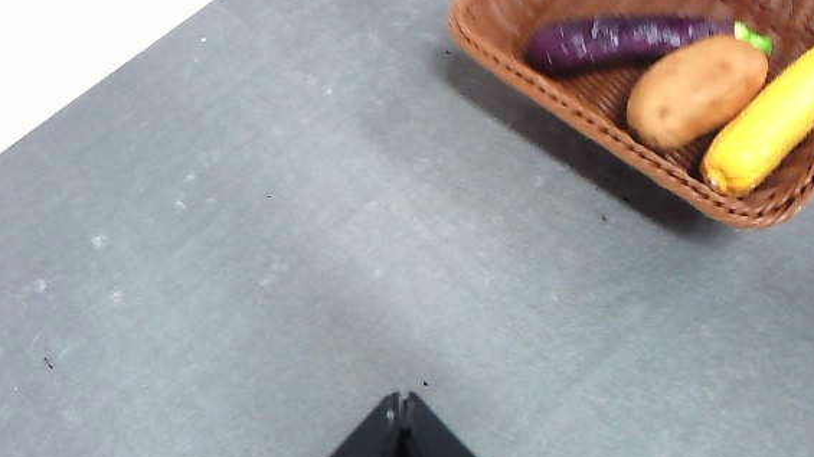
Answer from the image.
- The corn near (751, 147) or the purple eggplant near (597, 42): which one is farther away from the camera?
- the purple eggplant
